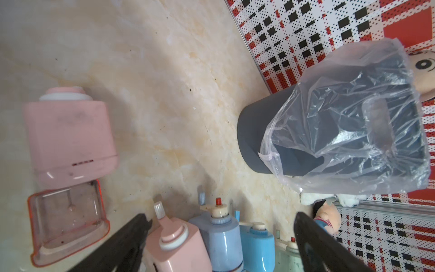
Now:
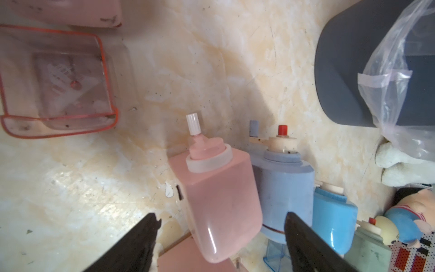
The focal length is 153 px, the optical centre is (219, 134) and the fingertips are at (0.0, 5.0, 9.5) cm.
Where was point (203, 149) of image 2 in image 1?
[170, 233]
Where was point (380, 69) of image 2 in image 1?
[266, 151]
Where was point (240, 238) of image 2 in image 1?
out of view
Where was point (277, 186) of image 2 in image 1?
[218, 242]
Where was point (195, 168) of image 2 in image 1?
[165, 248]
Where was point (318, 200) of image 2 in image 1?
[250, 239]
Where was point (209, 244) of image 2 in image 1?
out of view
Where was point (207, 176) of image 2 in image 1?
[174, 253]
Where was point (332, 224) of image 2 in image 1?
[261, 253]
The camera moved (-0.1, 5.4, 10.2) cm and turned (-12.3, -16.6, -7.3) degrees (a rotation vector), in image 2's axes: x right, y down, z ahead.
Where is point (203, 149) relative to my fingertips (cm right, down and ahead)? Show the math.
Match in image 1: (170, 233)
Lens distortion: small, but non-square pixels can throw off triangulation
Estimated depth ≈ 10.7 cm
Right of the camera = (x - centre x) × depth / focal length = (203 - 219) × 10.7 / 153 = -1.1 cm
Down from the camera = (y - centre y) × depth / focal length = (149 - 134) × 10.7 / 153 = 1.0 cm
Offset = (right, down, depth) - fingertips = (-1.1, 1.0, 10.7) - (0.0, 5.0, 9.5) = (-1.1, -4.0, 1.2) cm
Between the fingers? no
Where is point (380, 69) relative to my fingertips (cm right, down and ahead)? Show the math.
Match in image 1: (266, 151)
Lens distortion: small
Corrected for the turn = (266, 151) rotated by (12.3, 16.6, 7.3) degrees = (320, 128)
Disparity in x = 320 - 380 = -60 px
Pixels from centre = 320 - 219 = 101 px
Depth = (focal length × move right - pixels from centre × move ahead) / disparity = (153 × (-0.1) - 101 × 10.2) / (-60) = (-15.3 - 1030.2) / (-60) = -1045.5 / (-60) = 17.4 cm
Right of the camera ≈ 18.4 cm
Down from the camera ≈ -6.9 cm
Offset = (right, down, depth) - fingertips = (18.4, -6.9, 17.4) - (0.0, 5.0, 9.5) = (18.4, -11.9, 7.9) cm
Between the fingers? no
